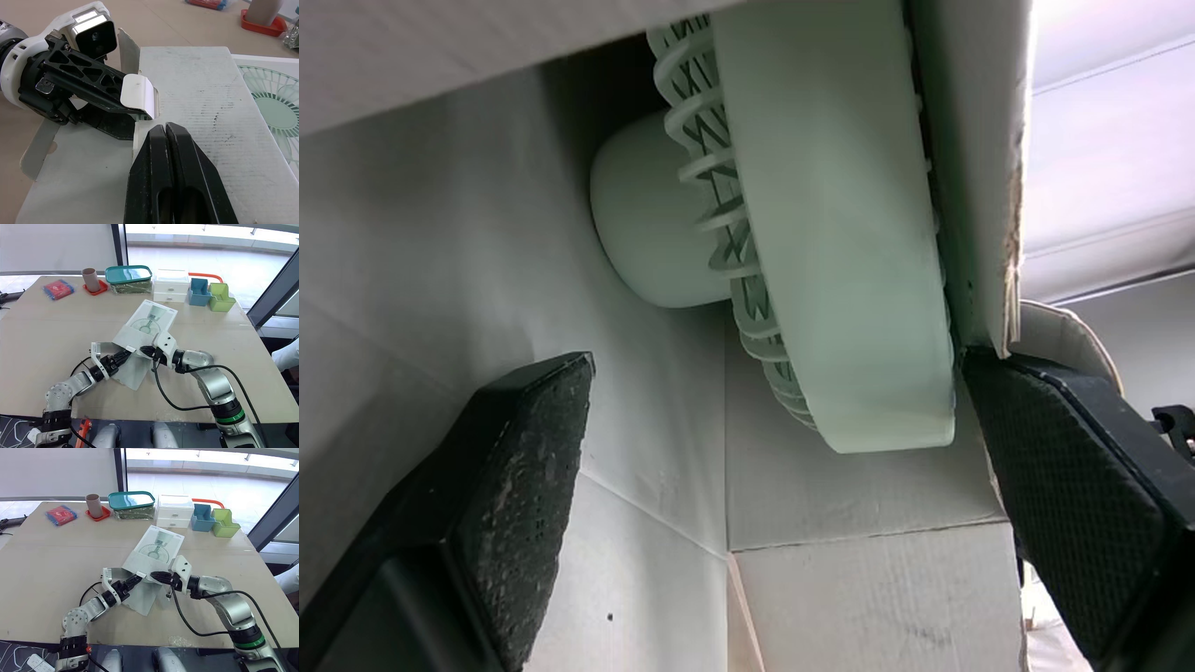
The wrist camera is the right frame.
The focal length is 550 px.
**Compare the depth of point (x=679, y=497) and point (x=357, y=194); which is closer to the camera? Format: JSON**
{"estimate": "point (x=357, y=194)"}

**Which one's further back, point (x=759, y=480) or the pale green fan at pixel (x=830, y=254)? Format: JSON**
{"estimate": "point (x=759, y=480)"}

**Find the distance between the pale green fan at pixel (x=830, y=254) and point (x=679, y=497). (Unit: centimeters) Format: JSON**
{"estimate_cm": 10.7}

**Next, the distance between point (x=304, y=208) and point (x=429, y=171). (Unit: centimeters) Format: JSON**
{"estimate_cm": 2.2}

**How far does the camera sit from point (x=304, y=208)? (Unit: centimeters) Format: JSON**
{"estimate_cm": 6.7}

